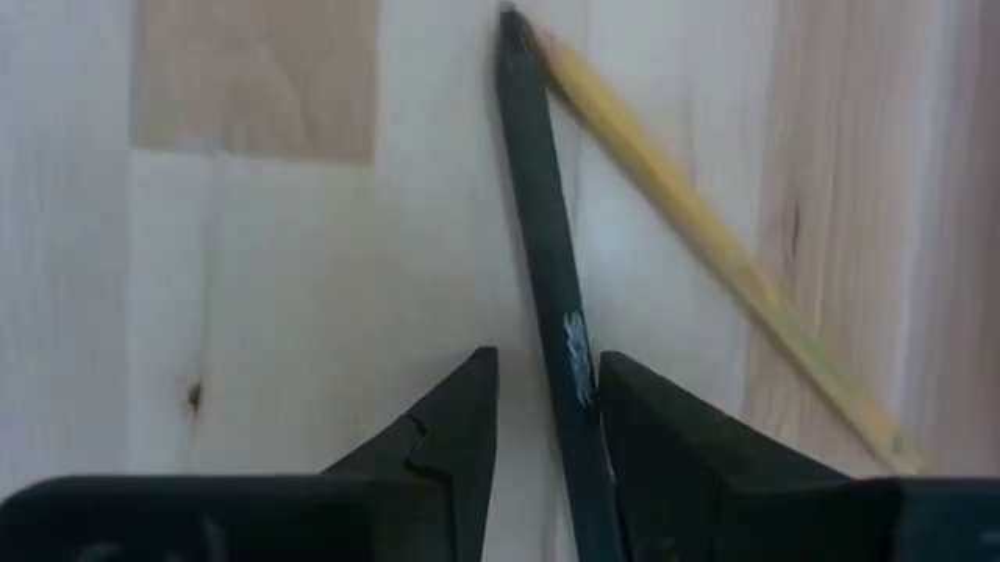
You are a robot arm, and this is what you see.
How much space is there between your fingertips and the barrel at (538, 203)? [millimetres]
36

